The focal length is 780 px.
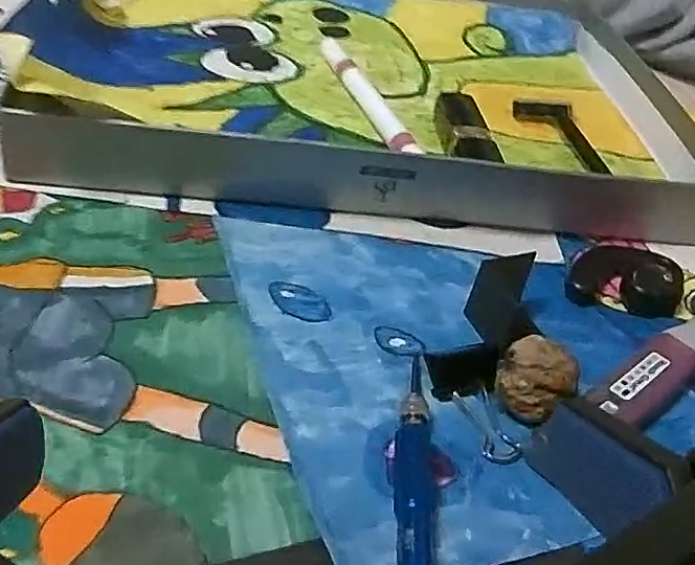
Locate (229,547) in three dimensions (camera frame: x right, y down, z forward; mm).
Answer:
(-32, 75, 210)

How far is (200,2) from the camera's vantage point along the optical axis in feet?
1.60

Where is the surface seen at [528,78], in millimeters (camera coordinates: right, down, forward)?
(117, -129, 482)

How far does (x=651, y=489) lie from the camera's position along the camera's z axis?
10.5 cm

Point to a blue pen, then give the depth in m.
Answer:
(413,480), 0.231 m

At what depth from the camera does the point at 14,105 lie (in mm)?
301

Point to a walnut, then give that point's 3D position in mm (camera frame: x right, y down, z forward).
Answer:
(539,378), at (64, 33, 257)

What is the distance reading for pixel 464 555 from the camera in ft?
0.72

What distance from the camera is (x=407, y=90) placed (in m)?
0.44

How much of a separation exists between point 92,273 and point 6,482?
0.572ft

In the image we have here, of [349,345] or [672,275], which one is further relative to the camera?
[672,275]

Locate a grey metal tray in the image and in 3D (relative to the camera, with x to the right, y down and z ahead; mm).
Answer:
(372, 195), at (11, -37, 332)

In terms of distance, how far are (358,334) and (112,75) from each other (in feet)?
0.67

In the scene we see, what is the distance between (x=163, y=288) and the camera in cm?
28.8

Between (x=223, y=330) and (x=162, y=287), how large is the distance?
0.102 feet

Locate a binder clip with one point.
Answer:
(461,370)

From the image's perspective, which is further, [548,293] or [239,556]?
[548,293]

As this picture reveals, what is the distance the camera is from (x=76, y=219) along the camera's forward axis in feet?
1.01

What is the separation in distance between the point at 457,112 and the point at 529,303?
117mm

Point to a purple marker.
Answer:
[654, 370]

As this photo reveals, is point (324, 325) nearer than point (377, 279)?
Yes

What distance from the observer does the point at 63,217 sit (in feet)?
1.00
